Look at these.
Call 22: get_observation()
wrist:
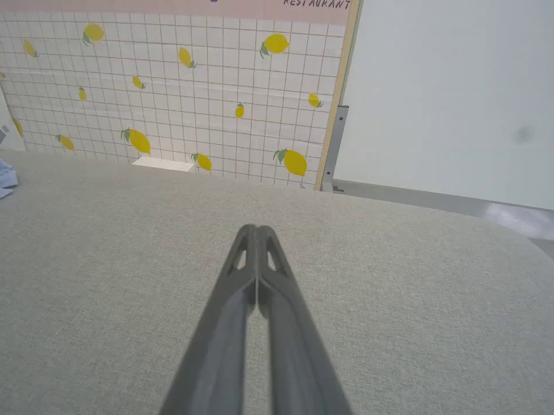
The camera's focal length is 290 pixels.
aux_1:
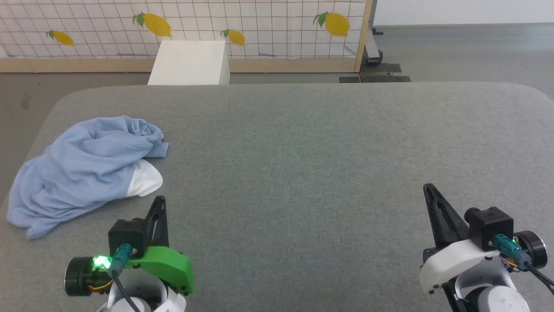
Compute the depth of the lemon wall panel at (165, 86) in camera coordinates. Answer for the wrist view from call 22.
0.906m.
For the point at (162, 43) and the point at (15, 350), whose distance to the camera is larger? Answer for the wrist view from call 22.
The point at (162, 43).
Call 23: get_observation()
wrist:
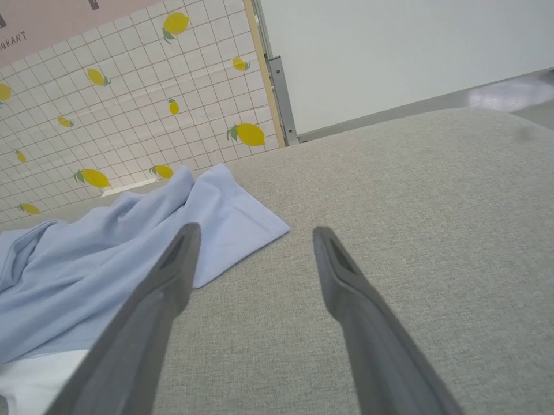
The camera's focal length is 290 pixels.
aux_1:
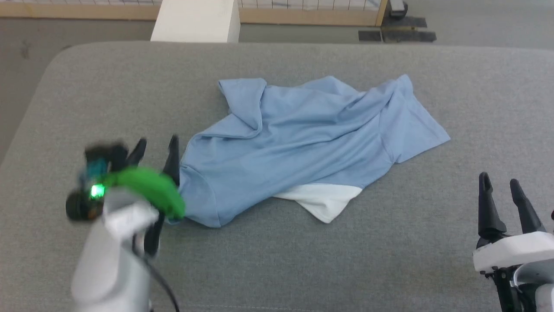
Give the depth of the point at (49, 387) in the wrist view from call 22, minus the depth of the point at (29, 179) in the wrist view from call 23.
-0.742m.
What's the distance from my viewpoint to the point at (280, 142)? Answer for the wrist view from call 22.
0.962m.
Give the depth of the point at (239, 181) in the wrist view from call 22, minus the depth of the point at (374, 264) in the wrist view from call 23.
0.277m.
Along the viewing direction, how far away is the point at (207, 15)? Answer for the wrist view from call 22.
0.791m.
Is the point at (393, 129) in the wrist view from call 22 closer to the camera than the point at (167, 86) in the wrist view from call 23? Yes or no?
No.
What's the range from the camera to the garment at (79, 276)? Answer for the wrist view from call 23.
0.256m.
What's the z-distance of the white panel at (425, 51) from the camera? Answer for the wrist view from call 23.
1.007m.
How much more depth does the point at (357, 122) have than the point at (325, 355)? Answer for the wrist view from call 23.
0.938m.
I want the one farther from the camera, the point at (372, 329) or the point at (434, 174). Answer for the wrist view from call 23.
The point at (434, 174).
